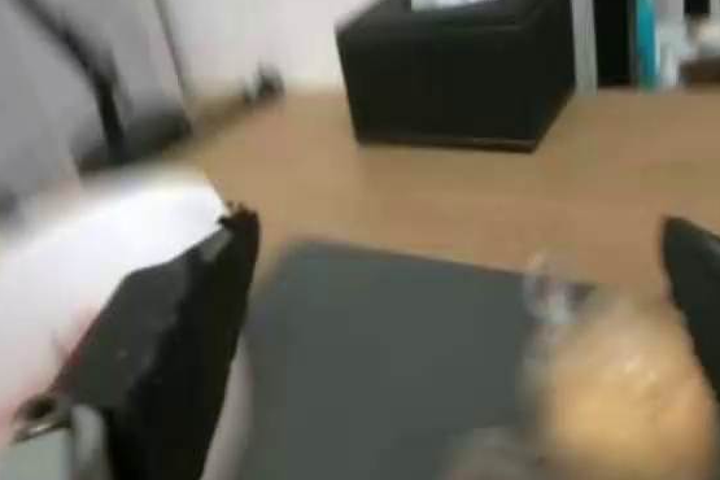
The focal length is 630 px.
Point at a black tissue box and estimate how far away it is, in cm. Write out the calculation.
Location: (478, 74)
Edges: (345, 82), (573, 55)
Span in the image = √((573 − 345)² + (82 − 55)²) = 230 px
Actual span ≈ 22.1 cm
Distance from the camera = focal length × actual span / span in the image = 630 × 22.1 / 230 = 60.5 cm
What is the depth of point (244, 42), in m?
0.876
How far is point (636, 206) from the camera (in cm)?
45.7
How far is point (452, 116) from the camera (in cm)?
58.4
